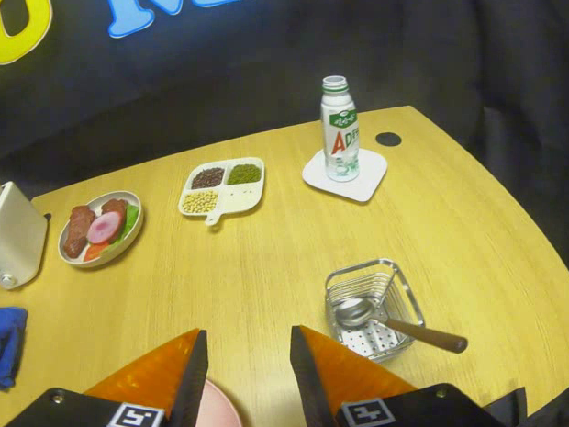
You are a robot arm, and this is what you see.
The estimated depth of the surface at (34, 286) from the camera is 39.9 centimetres.
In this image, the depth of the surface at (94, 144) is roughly 63.3 centimetres.
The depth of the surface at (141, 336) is 32.1 centimetres.
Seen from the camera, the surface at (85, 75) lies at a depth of 50.6 centimetres.
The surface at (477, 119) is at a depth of 71.5 centimetres.
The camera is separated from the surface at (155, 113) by 61.4 centimetres.
